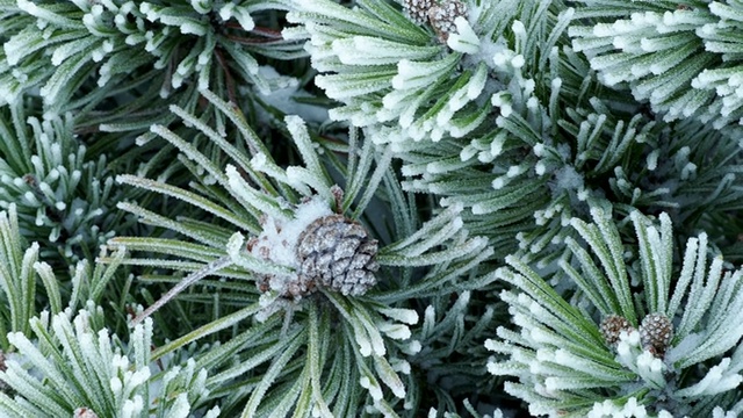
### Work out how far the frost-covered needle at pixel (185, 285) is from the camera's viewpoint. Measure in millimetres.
528

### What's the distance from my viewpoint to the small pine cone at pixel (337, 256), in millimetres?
540

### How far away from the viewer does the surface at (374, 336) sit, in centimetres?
52.6

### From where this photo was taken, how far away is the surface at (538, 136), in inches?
21.8

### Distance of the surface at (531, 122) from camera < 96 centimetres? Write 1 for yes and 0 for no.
1

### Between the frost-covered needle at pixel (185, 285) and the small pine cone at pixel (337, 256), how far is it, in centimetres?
5.3

